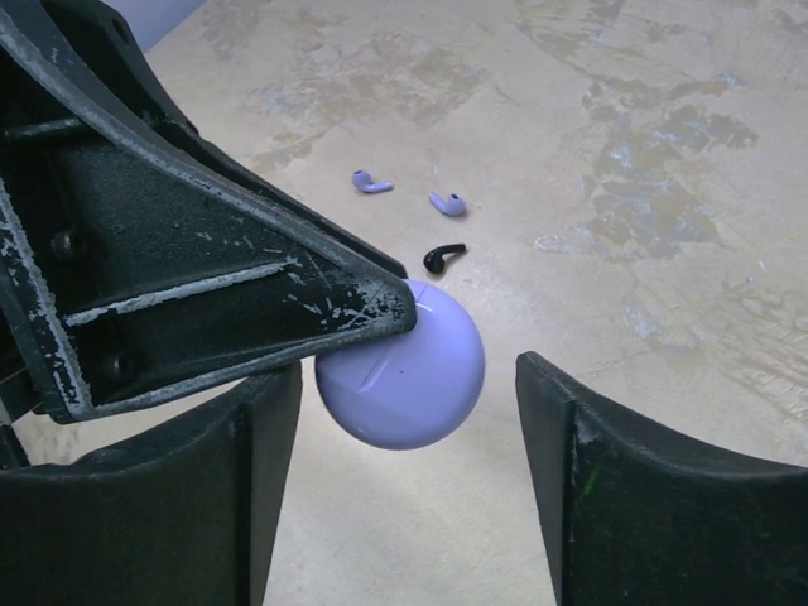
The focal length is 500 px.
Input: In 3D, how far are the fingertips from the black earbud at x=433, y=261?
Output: 207 millimeters
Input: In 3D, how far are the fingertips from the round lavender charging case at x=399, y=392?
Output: 14 millimeters
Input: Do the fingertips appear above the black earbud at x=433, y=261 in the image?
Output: no
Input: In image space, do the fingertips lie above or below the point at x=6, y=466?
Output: above
